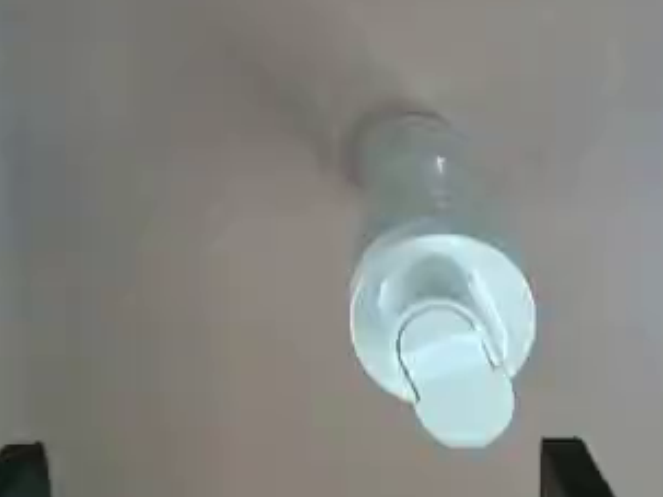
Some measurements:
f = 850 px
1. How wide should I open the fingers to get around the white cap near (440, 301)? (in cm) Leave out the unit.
5.7
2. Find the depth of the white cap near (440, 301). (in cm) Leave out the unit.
24.5
